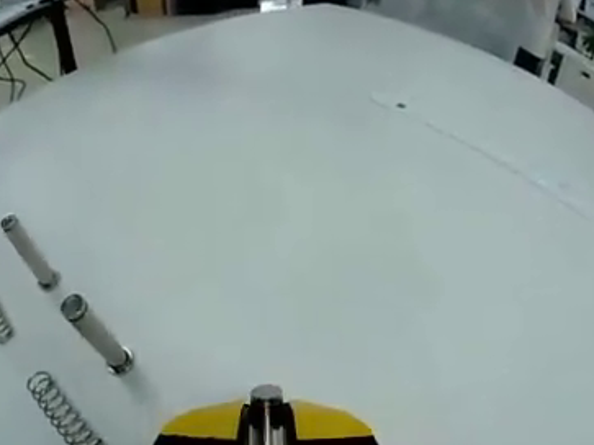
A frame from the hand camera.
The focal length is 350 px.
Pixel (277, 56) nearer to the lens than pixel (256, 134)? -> No
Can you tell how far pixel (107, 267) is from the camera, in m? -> About 0.198 m
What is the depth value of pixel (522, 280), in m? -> About 0.215 m
